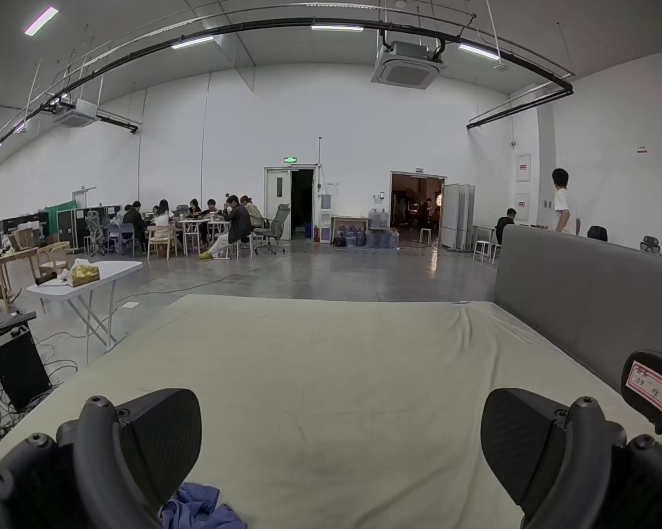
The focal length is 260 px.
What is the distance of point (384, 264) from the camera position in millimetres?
5015

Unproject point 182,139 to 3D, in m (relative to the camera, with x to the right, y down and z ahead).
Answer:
(-4.589, -3.848, 6.612)

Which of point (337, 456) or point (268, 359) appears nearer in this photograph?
point (337, 456)

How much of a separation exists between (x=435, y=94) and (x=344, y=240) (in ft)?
17.589

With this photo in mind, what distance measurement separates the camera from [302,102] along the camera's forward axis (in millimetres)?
6497

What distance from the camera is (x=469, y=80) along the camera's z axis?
6008 millimetres

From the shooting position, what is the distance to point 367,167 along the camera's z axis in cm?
697.5

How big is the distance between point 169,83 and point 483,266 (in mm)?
10522

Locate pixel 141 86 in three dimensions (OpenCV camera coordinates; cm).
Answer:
(-642.0, -596.0, 586.2)

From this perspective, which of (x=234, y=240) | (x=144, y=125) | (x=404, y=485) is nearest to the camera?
(x=404, y=485)

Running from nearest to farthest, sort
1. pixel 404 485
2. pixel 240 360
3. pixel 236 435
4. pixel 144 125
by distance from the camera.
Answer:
1. pixel 404 485
2. pixel 236 435
3. pixel 240 360
4. pixel 144 125

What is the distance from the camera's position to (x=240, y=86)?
20.686 ft

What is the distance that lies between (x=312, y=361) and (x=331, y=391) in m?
0.184

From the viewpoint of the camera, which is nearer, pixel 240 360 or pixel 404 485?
pixel 404 485

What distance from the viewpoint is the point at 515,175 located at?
267.91 inches

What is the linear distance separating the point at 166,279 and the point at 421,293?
3.734m

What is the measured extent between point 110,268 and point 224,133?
22.965 feet

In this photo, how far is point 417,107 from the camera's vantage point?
654.7 cm

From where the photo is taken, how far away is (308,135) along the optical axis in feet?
22.117

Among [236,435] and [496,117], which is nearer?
[236,435]

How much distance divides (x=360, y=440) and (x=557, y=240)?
1184 millimetres

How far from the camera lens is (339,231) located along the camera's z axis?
686.9 cm

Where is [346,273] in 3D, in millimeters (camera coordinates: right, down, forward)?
(250, 150, 4249)
